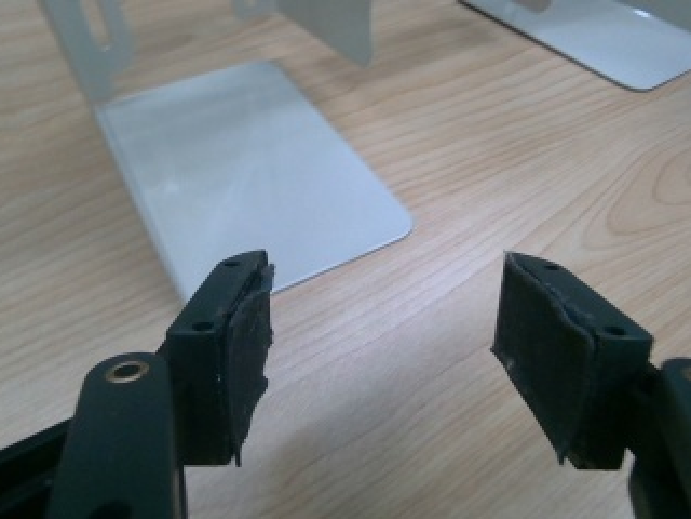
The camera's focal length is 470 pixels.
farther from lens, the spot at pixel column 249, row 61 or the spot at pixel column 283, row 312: spot at pixel column 249, row 61
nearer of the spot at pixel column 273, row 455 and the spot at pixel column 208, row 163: spot at pixel column 273, row 455
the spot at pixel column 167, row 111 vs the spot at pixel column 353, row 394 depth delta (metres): 0.082
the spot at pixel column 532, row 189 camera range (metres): 0.186
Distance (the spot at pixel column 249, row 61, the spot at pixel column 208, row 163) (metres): 0.083
